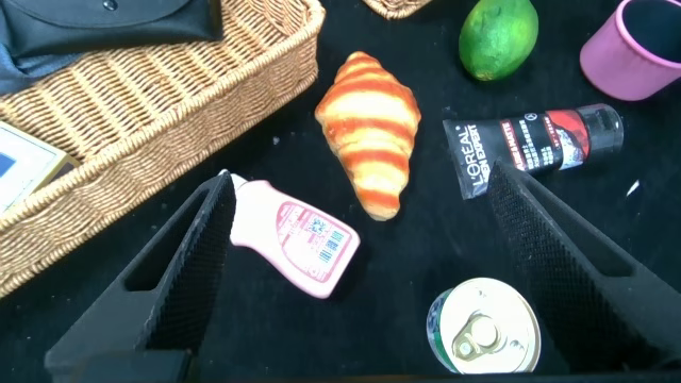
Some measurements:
the green lime-the can at pixel (x=481, y=322) closer to camera: The can
sensor-to-croissant distance: 0.259 m
range the green lime at pixel (x=500, y=31) to the croissant at pixel (x=367, y=115): 0.144 m
the croissant est. width: 0.076 m
